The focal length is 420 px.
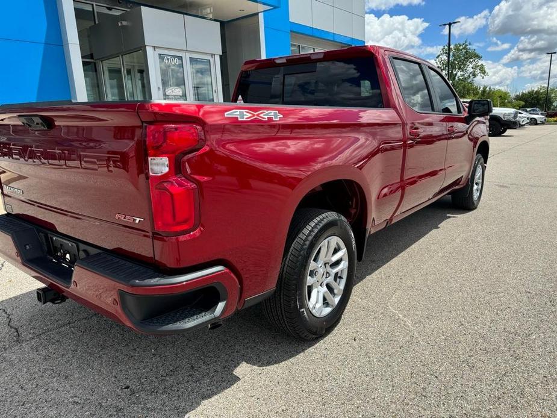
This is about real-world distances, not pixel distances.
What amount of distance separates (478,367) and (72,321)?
9.07ft

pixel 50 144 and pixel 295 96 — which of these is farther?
pixel 295 96

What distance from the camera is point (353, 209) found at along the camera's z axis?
3.14m

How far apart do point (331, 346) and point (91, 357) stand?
5.00 feet

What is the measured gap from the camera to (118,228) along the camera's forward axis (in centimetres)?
204

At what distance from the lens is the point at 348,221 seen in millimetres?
3135

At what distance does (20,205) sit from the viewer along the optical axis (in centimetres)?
276

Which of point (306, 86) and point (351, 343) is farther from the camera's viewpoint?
point (306, 86)

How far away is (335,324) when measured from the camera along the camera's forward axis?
292 centimetres

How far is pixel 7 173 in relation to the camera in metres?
2.78

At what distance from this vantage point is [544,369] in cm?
239

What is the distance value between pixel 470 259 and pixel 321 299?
7.09 feet

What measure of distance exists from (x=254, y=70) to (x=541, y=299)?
3.24 m

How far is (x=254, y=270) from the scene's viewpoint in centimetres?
219

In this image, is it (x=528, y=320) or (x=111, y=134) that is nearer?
(x=111, y=134)

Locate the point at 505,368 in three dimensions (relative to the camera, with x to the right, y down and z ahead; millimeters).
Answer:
(1308, 921, 2408)

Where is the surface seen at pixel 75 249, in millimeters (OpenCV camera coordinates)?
(-1134, 227, 2336)

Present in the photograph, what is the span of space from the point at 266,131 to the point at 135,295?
1.00 meters

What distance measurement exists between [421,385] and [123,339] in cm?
191

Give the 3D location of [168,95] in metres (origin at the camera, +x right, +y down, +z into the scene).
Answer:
(-2.95, -3.03, 11.17)

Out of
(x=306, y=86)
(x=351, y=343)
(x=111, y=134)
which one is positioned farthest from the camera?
(x=306, y=86)

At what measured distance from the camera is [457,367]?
2438 millimetres

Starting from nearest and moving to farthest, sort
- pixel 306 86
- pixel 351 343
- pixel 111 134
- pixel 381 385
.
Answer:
1. pixel 111 134
2. pixel 381 385
3. pixel 351 343
4. pixel 306 86
